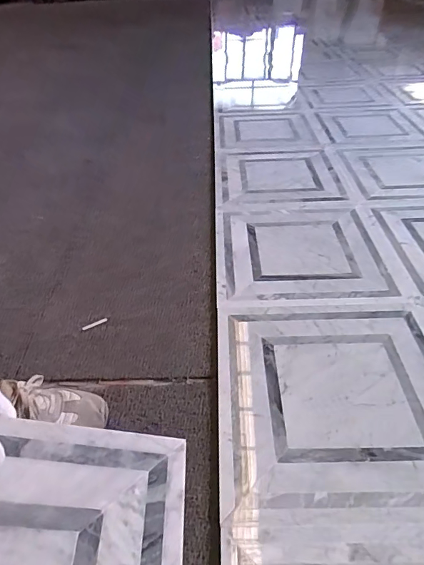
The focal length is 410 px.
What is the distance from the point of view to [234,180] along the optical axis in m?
1.265

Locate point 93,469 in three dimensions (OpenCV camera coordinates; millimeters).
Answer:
(-123, 193, 422)

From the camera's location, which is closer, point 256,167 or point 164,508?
point 164,508

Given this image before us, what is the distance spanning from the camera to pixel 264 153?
1466mm

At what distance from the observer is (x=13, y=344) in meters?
0.780

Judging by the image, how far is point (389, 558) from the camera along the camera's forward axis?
1.592ft

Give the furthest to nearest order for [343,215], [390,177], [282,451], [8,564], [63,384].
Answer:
[390,177], [343,215], [63,384], [282,451], [8,564]

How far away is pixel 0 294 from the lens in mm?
920

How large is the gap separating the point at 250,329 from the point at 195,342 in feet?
0.350

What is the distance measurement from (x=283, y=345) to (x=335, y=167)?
2.654 ft

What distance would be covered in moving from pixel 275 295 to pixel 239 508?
0.423 meters

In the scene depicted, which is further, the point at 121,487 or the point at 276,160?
the point at 276,160

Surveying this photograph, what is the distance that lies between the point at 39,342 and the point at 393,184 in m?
1.079

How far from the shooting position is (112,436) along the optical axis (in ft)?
1.475

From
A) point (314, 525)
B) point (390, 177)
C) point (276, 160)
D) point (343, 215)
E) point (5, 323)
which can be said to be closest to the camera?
point (314, 525)

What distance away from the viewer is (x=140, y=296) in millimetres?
893

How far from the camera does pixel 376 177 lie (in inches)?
50.24

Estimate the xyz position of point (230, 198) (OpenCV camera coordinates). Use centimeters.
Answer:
(5.5, -24.3, 117.8)

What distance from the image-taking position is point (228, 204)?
115.3 cm

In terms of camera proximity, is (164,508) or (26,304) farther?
(26,304)

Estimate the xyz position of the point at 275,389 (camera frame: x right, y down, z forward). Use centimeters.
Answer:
(10.4, 17.6, 66.8)

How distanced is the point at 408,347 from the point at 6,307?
0.818 meters

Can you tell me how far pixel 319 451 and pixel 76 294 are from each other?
583mm
